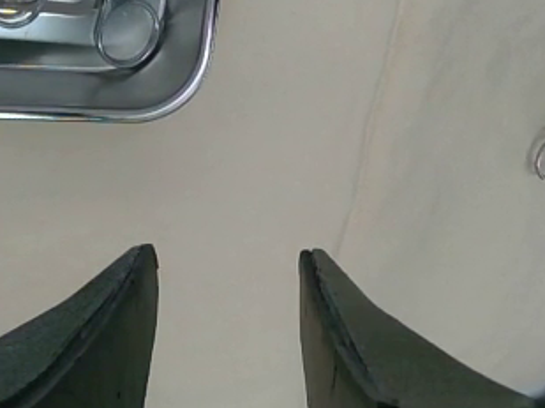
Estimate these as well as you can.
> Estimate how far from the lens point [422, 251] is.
About 442 millimetres.
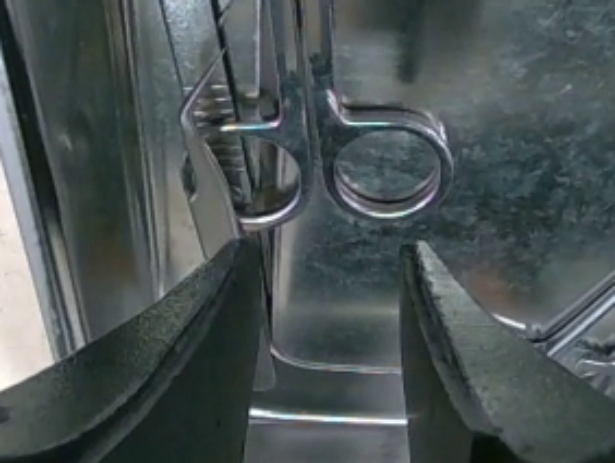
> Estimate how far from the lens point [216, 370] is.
About 103 millimetres.
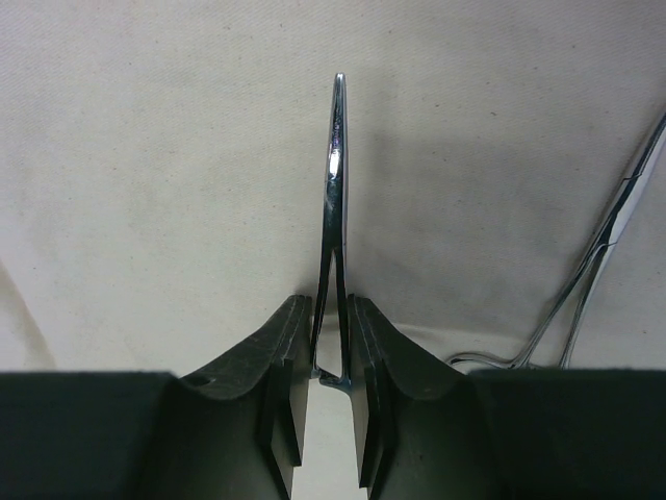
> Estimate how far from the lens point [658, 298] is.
About 120 millimetres.
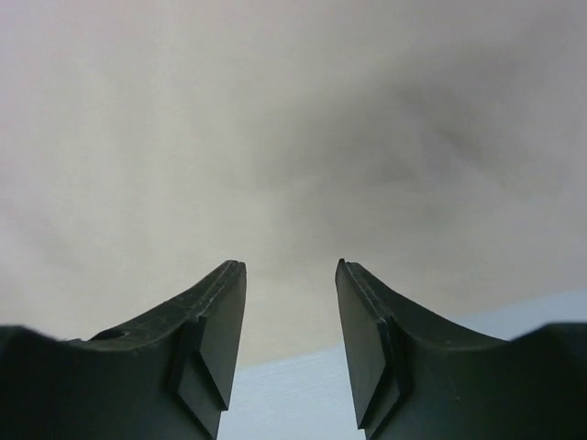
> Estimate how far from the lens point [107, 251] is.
About 212 millimetres.
